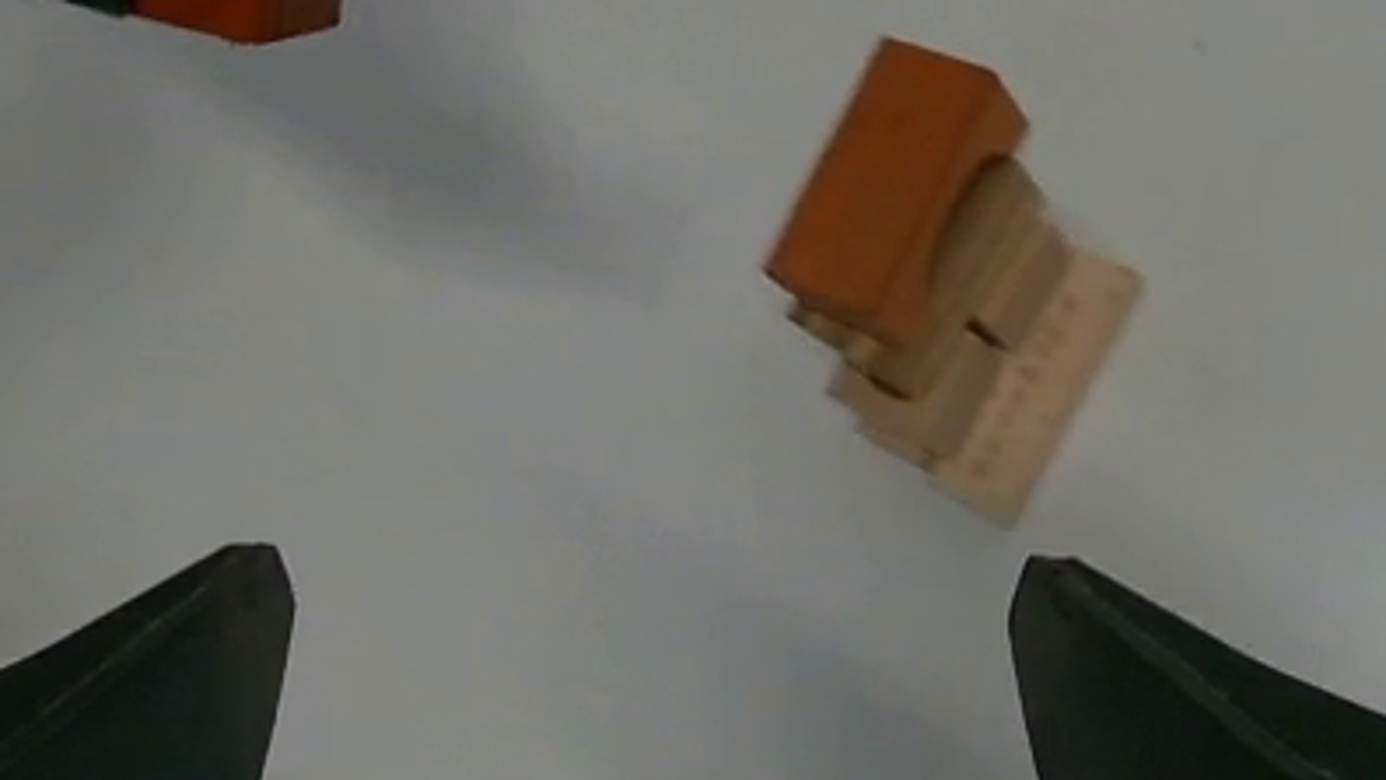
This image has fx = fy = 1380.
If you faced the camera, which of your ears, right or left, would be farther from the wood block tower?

right

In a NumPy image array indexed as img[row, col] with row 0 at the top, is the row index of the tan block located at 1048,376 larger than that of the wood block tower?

yes

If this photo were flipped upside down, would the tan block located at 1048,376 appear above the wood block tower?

yes

